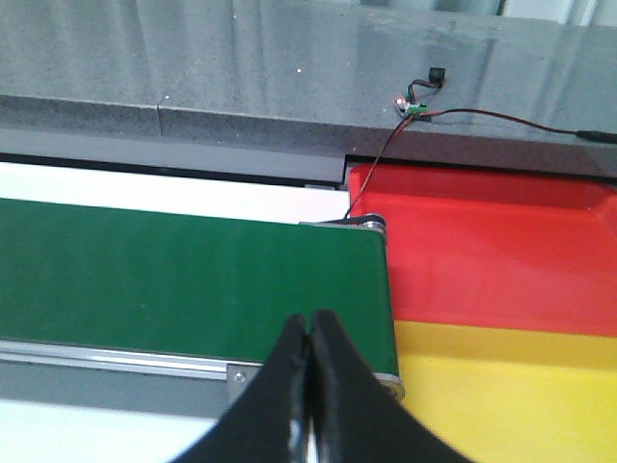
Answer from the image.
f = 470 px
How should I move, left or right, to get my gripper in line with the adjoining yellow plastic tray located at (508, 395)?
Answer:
Right
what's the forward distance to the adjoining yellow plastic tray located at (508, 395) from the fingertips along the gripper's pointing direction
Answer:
20.6 centimeters
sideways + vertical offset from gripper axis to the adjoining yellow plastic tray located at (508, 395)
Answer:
15.4 centimeters to the right, 18.9 centimeters down
